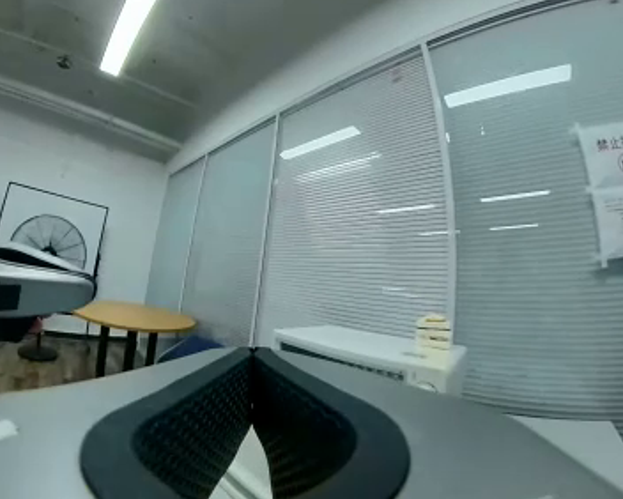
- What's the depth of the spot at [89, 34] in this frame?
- 1.80 m.
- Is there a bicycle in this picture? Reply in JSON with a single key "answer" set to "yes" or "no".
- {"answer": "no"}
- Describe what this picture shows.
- A black two-fingered gripper points into an office-like room with glass partitions and blinds, a white appliance with a small pale yellow object on top, a round wooden table and a large fan by a white wall.
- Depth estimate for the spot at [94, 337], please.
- 2.48 m.
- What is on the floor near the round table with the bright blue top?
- The round table's top is not blue but a yellowish wood colour, and a standing fan's base is on the floor near it.
